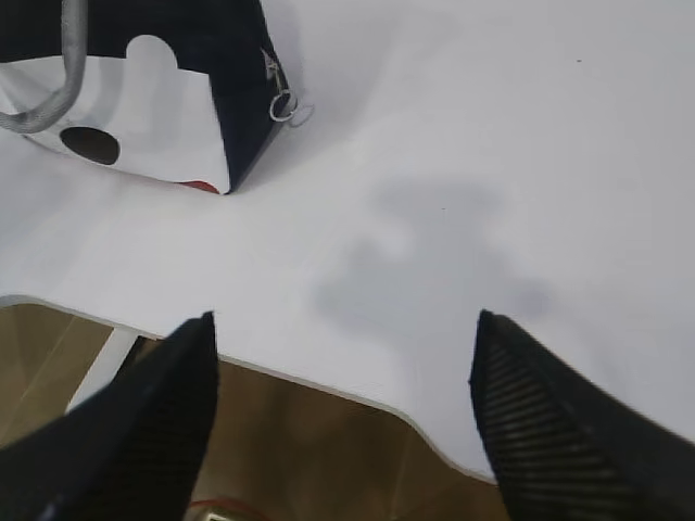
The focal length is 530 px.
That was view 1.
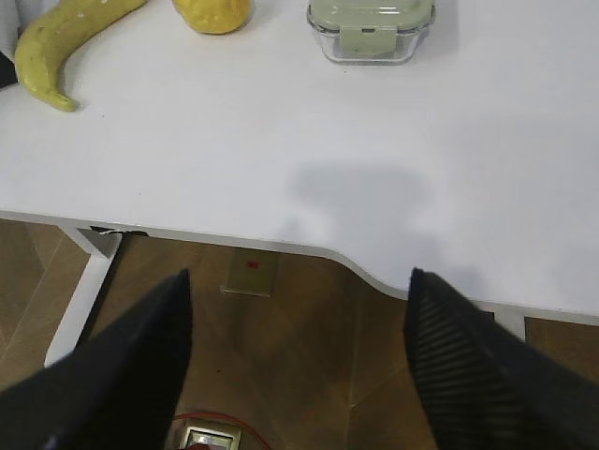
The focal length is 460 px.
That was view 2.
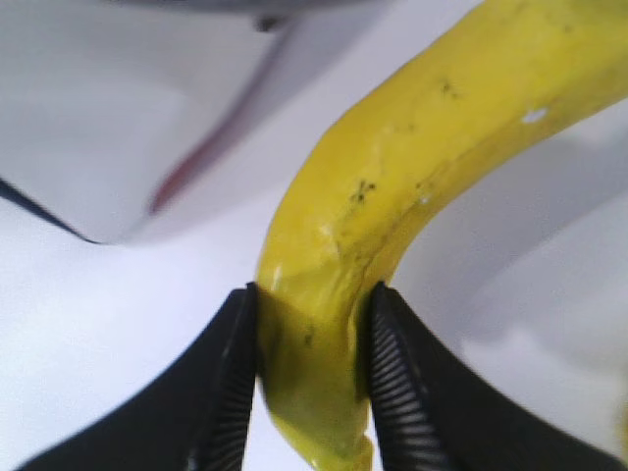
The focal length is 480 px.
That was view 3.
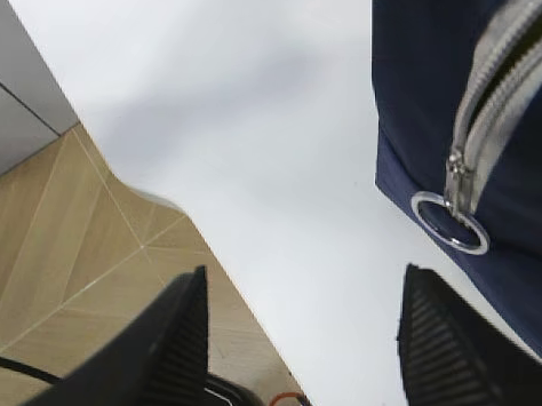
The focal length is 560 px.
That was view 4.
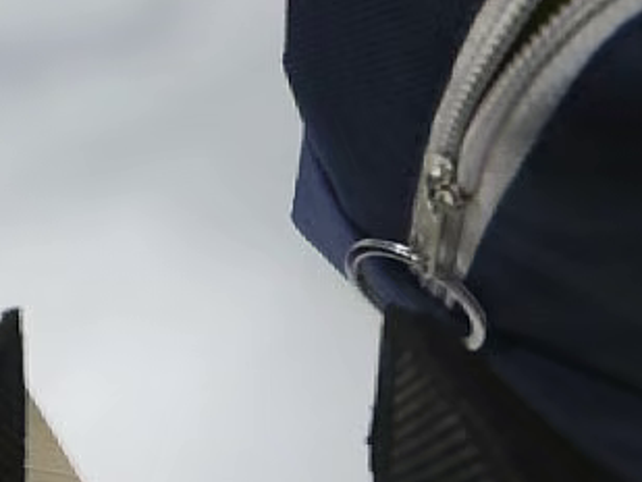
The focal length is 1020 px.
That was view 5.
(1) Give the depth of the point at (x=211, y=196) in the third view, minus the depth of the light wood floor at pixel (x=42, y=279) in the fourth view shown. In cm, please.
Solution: -107.0 centimeters.
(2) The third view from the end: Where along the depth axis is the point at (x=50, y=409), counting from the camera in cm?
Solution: ~19.5 centimeters.
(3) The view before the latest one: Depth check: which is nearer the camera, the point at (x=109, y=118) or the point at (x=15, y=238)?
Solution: The point at (x=109, y=118).
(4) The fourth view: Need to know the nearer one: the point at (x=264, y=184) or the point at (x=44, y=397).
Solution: The point at (x=44, y=397).
